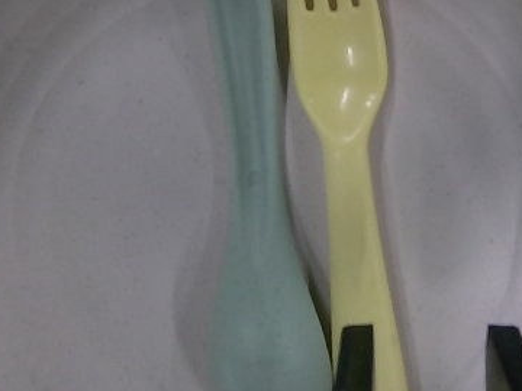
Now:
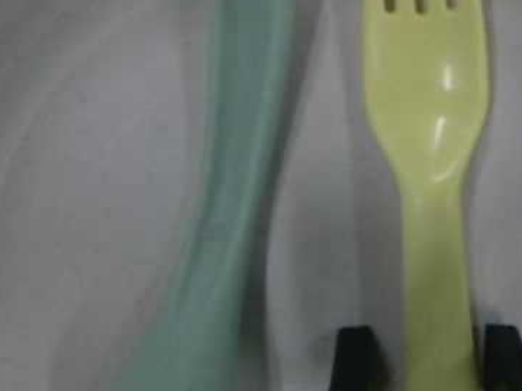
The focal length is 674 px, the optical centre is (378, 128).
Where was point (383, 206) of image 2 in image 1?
[313, 161]
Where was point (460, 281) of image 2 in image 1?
[372, 218]
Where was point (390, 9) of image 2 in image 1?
[310, 8]
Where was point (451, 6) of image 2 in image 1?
[355, 5]
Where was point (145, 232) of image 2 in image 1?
[130, 184]
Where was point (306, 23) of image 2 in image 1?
[248, 21]
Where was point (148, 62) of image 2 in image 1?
[129, 53]
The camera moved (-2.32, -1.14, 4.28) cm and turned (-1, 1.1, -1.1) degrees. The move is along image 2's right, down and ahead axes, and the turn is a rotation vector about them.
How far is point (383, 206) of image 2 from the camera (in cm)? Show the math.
Same point in image 1: (313, 161)
Lens distortion: small
With the camera's turn undone = (313, 161) rotated by (1, -1.1, 1.1) degrees = (299, 148)
Disparity in x = 299 − 383 = -84 px
Pixels from centre = 299 − 378 = -79 px
Depth = (focal length × move right − pixels from centre × move ahead) / disparity = (674 × (-2.32) − (-79) × 4.28) / (-84) = (-1563.68 − (-338.12)) / (-84) = -1225.56 / (-84) = 14.6 cm
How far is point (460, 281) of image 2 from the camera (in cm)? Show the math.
Same point in image 1: (372, 218)
Lens distortion: small
With the camera's turn undone = (372, 218) rotated by (1, -1.1, 1.1) degrees = (357, 206)
Disparity in x = 357 − 460 = -103 px
Pixels from centre = 357 − 378 = -21 px
Depth = (focal length × move right − pixels from centre × move ahead) / disparity = (674 × (-2.32) − (-21) × 4.28) / (-103) = (-1563.68 − (-89.88)) / (-103) = -1473.8 / (-103) = 14.3 cm
